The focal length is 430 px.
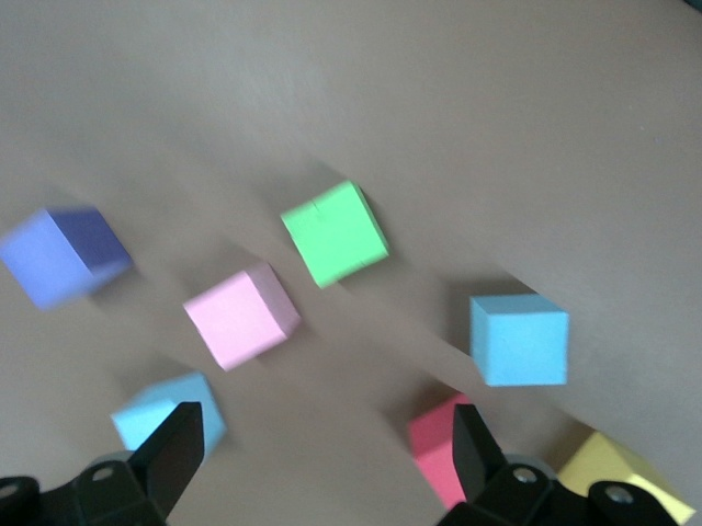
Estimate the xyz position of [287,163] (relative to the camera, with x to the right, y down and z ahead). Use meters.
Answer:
(-0.059, -0.092, 0.376)

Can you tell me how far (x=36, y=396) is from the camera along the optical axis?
1.425ft

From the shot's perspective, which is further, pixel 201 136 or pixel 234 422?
pixel 234 422

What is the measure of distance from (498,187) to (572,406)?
219mm

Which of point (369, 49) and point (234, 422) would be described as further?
point (234, 422)

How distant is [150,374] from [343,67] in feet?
1.128

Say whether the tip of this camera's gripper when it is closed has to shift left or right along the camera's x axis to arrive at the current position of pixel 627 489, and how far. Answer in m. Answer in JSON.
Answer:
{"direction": "right", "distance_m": 0.072}

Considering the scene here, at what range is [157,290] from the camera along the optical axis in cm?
40.6

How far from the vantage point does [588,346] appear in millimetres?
389

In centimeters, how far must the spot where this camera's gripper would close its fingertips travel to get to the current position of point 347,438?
27.8

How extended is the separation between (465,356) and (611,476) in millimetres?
154

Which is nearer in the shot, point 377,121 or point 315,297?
point 377,121

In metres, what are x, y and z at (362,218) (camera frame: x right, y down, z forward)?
(0.006, -0.037, 0.320)

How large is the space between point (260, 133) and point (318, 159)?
56mm

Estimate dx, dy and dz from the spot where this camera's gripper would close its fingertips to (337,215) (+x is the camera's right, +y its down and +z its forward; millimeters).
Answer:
(-3, -102, 157)

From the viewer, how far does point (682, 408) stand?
1.292 ft

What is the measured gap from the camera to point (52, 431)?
1.446 feet

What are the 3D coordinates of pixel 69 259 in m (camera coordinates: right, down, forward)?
(-0.232, -0.007, 0.343)

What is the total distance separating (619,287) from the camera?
0.377 metres

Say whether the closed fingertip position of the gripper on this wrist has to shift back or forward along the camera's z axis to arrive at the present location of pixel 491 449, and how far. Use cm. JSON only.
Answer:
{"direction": "back", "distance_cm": 4.6}

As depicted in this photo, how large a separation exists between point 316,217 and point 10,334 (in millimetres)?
349

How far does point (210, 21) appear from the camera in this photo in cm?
35.9

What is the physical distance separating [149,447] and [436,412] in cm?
32.6

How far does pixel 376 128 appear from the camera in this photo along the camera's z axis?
366 millimetres

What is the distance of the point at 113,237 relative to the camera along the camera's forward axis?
393mm
